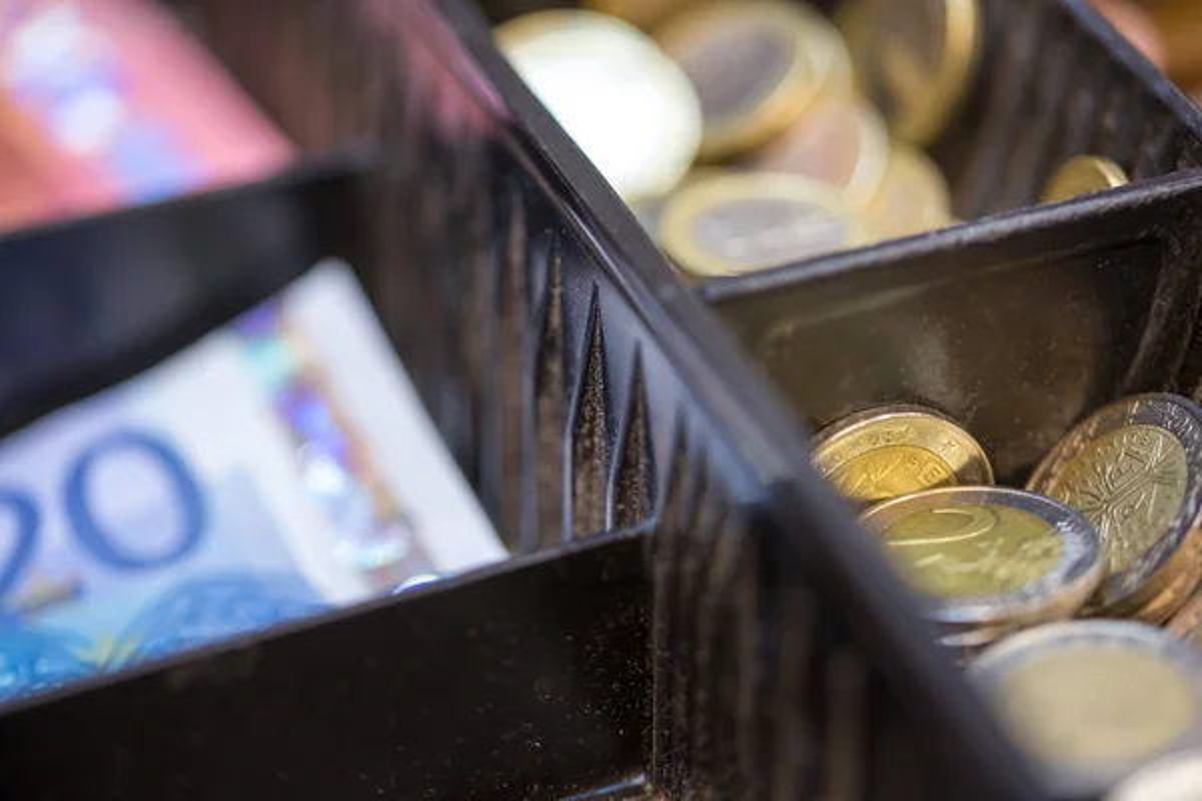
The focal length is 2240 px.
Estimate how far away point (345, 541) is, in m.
0.26
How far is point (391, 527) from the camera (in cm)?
25.9
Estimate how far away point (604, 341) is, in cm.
21.3
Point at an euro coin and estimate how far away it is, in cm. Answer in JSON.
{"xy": [990, 555], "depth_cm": 20.6}
